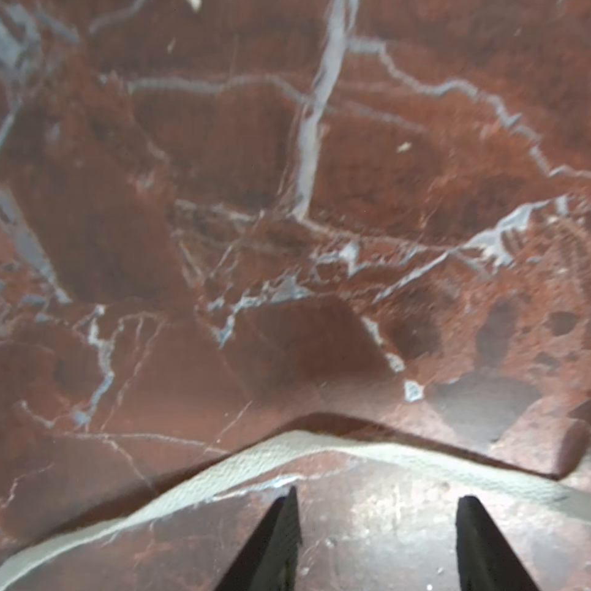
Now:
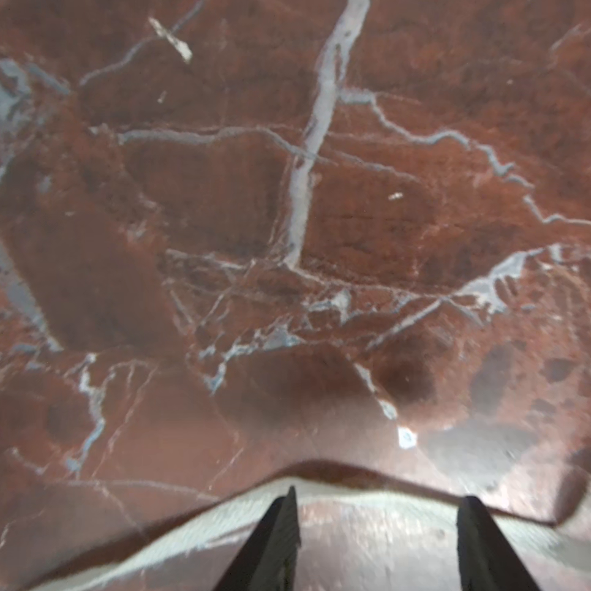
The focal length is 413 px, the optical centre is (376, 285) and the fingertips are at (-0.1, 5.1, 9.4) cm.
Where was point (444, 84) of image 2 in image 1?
[452, 34]
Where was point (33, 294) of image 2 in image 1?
[42, 245]
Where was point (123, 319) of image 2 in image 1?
[132, 270]
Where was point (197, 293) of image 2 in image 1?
[206, 244]
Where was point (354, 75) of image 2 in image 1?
[363, 24]
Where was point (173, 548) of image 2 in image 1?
[181, 501]
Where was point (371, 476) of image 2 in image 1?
[378, 429]
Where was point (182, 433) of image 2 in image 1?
[190, 386]
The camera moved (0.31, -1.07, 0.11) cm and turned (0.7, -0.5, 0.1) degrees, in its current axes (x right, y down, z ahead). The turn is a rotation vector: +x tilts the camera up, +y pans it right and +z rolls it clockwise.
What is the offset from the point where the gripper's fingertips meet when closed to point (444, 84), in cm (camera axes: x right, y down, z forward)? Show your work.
In image 1: (452, 34)
Lens distortion: small
Without the rotation = (452, 34) rotated by (-0.7, 0.5, -0.1) degrees = (455, 40)
Parallax in y = 40 - 84 = -44 px
Pixels from centre = 40 - 285 = -245 px
Depth = (focal length × move down - pixels from centre × move ahead) / parallax = (413 × (-1.07) - (-245) × 0.11) / (-44) = (-441.91 - (-26.95)) / (-44) = -414.96 / (-44) = 9.4 cm
Right of the camera ≈ 1.5 cm
Down from the camera ≈ -4.3 cm
From the fingertips = (right, down, depth) - fingertips = (1.5, -4.3, 9.4) - (-0.1, 5.1, 9.4) = (1.6, -9.4, 0.0) cm
Between the fingers? no
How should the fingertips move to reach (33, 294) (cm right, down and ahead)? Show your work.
In image 1: (42, 245)
Lens distortion: small
Without the rotation = (42, 245) rotated by (-0.7, 0.5, -0.1) degrees = (48, 251)
Parallax in y = 251 - 294 = -43 px
Pixels from centre = 251 - 285 = -34 px
Depth = (focal length × move down - pixels from centre × move ahead) / parallax = (413 × (-1.07) - (-34) × 0.11) / (-43) = (-441.91 - (-3.74)) / (-43) = -438.17 / (-43) = 10.2 cm
Right of the camera = (x - centre x) × depth / focal length = (33 - 376) × 10.2 / 413 = -8.5 cm
Down from the camera = (y - centre y) × depth / focal length = (294 - 285) × 10.2 / 413 = 0.2 cm
From the fingertips = (right, down, depth) - fingertips = (-8.5, 0.2, 10.2) - (-0.1, 5.1, 9.4) = (-8.4, -4.9, 0.8) cm
Between the fingers? no
